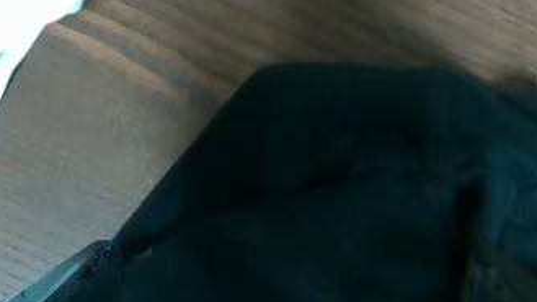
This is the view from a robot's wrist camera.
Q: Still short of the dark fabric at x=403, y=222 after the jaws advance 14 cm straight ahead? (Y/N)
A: N
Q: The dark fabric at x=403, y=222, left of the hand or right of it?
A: Right, as far as I can tell.
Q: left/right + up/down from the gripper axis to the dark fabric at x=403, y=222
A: It's 4.9 cm right and 7.5 cm down in the gripper's frame.
